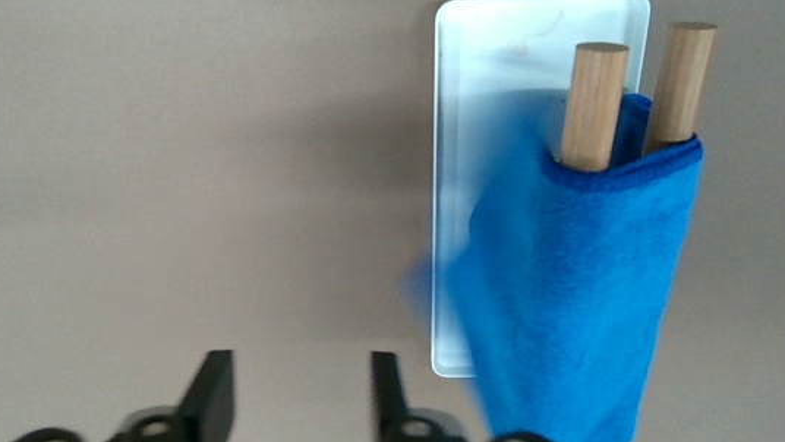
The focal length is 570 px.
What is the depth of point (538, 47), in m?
0.293
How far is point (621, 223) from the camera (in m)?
0.190
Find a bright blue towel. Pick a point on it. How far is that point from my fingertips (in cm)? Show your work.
Where the fingertips would meet: at (299, 406), depth ≈ 16.4 cm
Bright blue towel: at (560, 280), depth ≈ 20.0 cm
Ahead = object depth - fingertip depth = 20.0 - 16.4 = 3.6 cm
Right of the fingertips ≈ 9.0 cm
Down from the fingertips ≈ -3.1 cm
Distance = sqrt(ahead^2 + right^2 + down^2) = sqrt(3.6^2 + 9.0^2 + (-3.1)^2) = 10.2 cm
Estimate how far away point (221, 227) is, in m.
0.352
